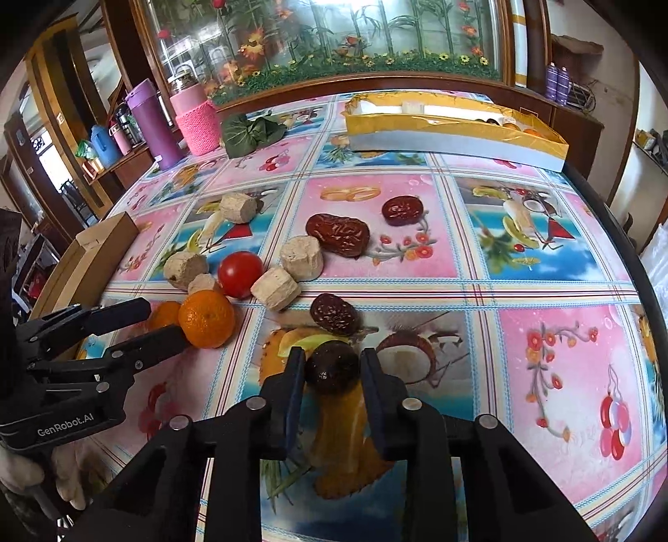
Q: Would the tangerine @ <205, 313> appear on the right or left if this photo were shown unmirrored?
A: left
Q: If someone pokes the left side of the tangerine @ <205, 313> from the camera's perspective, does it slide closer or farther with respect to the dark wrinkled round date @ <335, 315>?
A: closer
